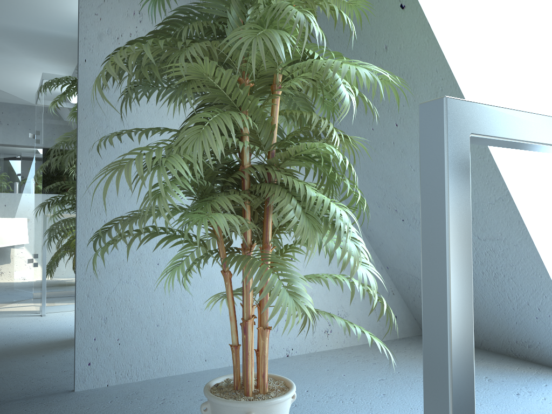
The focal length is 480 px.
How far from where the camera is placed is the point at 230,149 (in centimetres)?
145

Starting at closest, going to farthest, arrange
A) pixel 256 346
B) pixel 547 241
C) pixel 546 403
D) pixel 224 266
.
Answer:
pixel 224 266 → pixel 546 403 → pixel 547 241 → pixel 256 346

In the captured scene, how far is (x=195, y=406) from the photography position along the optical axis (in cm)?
200

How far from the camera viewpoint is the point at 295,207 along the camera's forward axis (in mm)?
1281

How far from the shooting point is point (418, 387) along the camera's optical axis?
223 cm

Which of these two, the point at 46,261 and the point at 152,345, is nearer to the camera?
the point at 46,261

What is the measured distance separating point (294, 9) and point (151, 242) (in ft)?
5.25

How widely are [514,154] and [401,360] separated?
1285mm

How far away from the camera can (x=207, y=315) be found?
252 cm

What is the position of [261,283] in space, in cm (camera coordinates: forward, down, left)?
(122, 20, 4)

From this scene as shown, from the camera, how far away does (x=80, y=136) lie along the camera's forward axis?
2.24 meters

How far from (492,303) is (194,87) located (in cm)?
205

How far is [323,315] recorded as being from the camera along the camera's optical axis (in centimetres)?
139

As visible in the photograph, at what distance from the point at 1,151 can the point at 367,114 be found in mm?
1691

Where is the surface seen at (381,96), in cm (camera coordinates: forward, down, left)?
(168, -39, -37)

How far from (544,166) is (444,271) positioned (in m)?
2.10

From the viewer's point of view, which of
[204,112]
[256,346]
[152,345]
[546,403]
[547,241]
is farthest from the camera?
[256,346]

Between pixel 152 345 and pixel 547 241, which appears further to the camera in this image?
pixel 152 345

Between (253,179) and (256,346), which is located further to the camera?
(256,346)

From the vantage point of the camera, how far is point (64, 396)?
6.99 ft

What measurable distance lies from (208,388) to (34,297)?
1108 millimetres

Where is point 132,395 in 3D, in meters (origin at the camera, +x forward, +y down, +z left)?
(2.13, 0.84, 0.64)

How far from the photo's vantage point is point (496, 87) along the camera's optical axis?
2.02 metres
